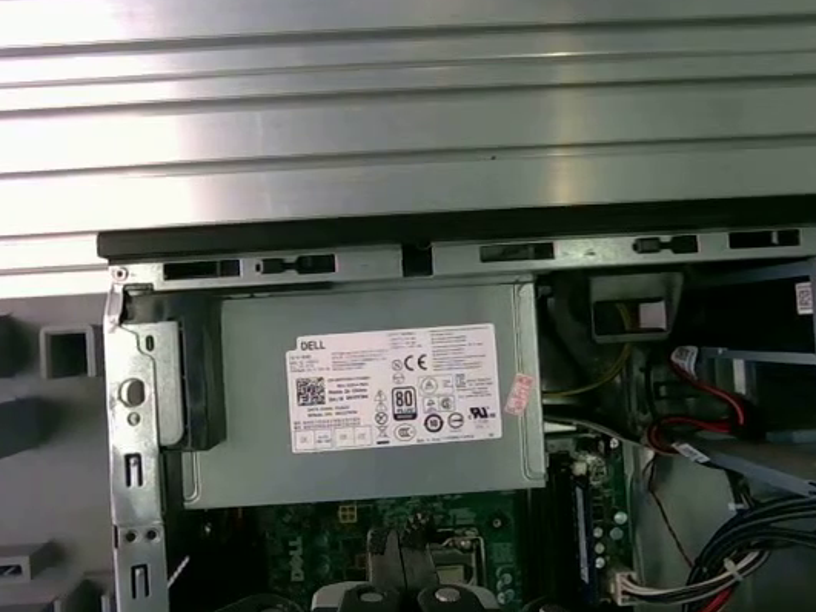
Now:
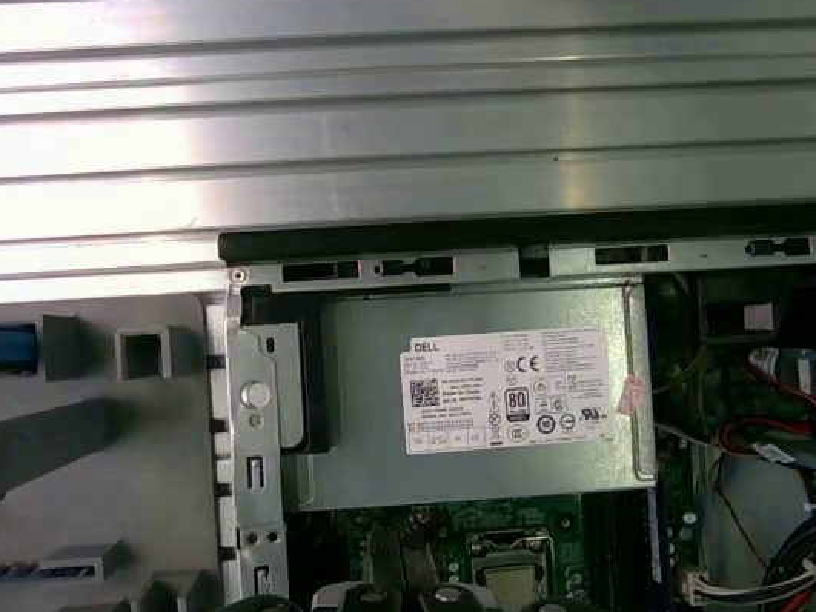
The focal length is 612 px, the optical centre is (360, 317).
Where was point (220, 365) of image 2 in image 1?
hidden
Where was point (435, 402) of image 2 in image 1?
[321, 400]
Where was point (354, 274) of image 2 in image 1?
[235, 272]
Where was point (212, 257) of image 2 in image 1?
hidden
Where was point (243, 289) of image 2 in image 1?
[125, 287]
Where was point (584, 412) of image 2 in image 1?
[473, 411]
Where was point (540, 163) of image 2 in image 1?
[475, 162]
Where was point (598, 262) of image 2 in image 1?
[483, 260]
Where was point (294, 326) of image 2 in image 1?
[174, 324]
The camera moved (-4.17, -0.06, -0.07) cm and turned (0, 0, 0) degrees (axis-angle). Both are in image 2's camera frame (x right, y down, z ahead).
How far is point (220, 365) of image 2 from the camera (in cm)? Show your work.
In image 1: hidden, so can't triangulate
Depth ≈ 37.9 cm
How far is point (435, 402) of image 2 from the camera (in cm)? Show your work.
In image 1: (321, 400)
Lens distortion: small
Without the rotation = (321, 400) rotated by (0, 0, 0) degrees = (321, 400)
Shift in x = 321 - 435 = -114 px
Pixels from centre = 321 - 360 = -39 px
Depth = (focal length * move right - pixels from centre * move ahead) / shift = (612 * (-4.17) - (-39) * (-0.07)) / (-114) = (-2552.04 - 2.73) / (-114) = -2554.77 / (-114) = 22.4 cm
